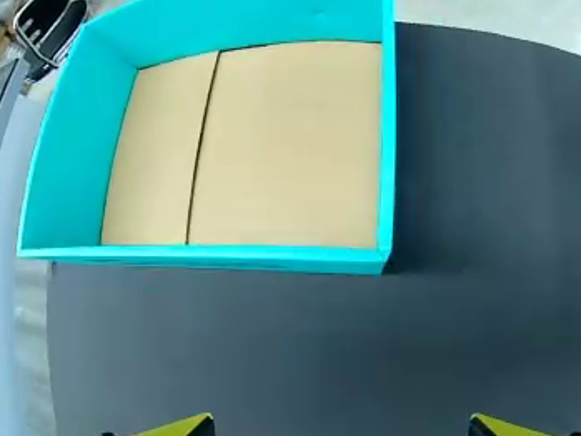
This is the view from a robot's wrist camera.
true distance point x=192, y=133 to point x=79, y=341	32.4 centimeters
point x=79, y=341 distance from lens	41.8 centimeters
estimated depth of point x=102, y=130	42.6 centimeters
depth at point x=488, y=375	28.8 centimeters
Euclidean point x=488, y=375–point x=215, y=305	30.2 centimeters
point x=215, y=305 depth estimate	37.3 centimeters
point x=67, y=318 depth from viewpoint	43.1 centimeters
